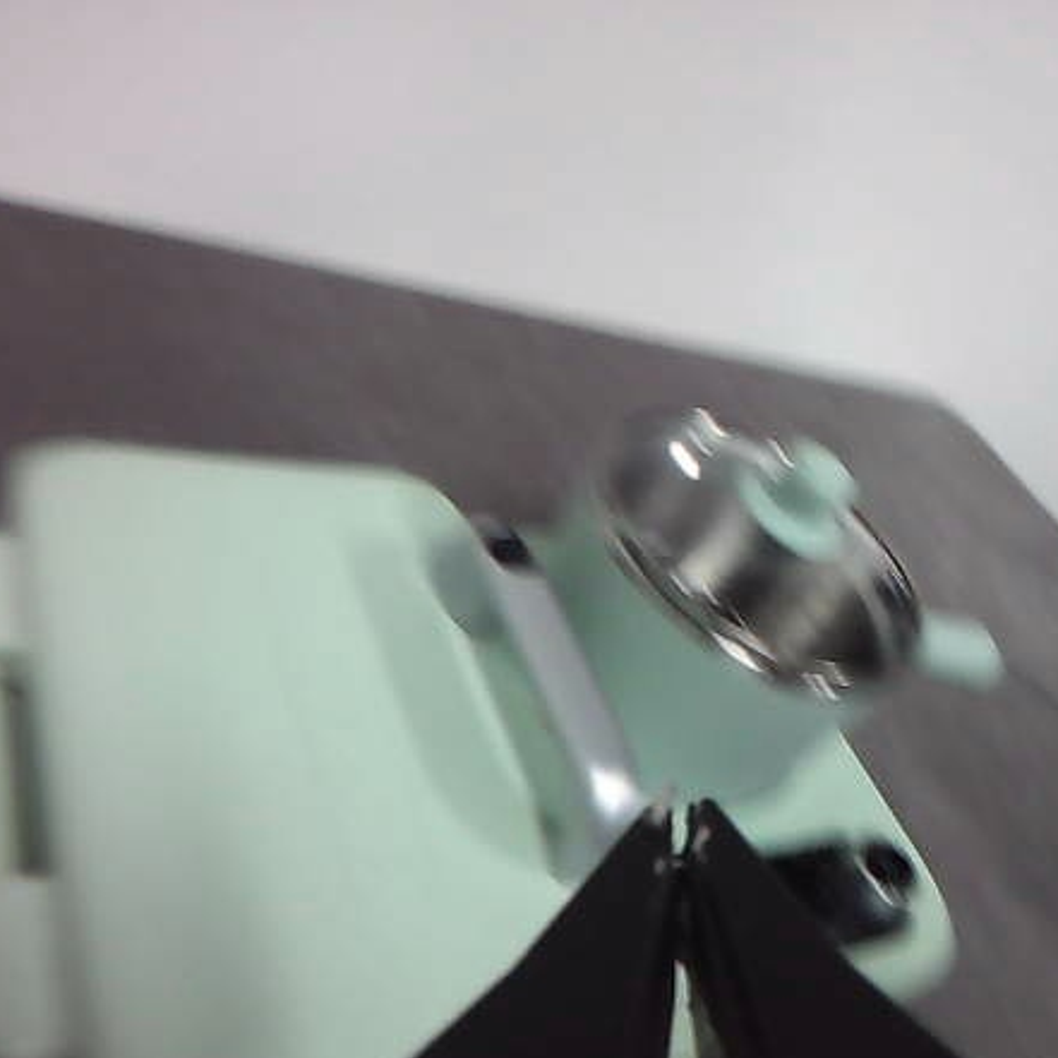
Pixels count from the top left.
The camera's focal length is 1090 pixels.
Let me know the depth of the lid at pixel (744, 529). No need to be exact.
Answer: 0.44 meters
